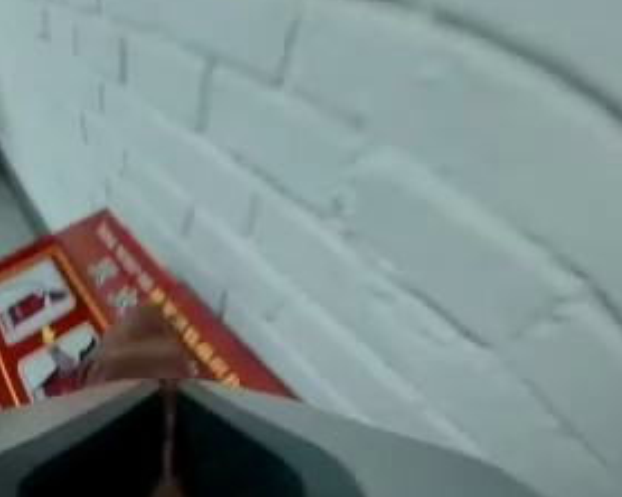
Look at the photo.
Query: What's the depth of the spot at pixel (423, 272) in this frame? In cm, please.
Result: Roughly 18.9 centimeters
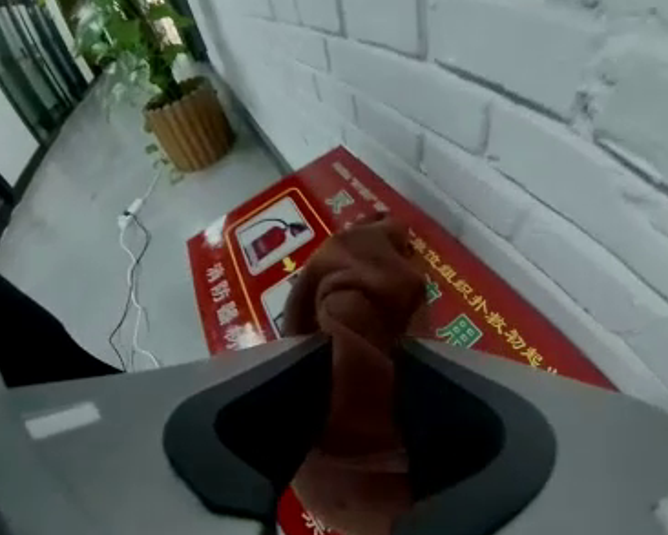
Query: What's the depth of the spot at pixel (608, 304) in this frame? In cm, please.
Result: Roughly 13.7 centimeters
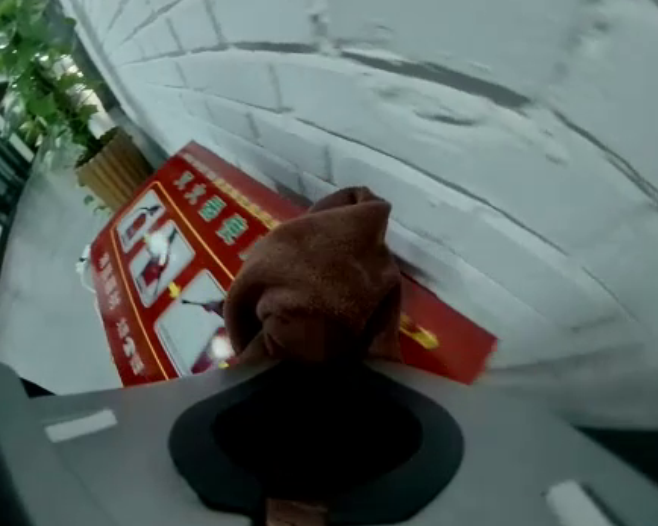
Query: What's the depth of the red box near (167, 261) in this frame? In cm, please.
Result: Roughly 15.5 centimeters
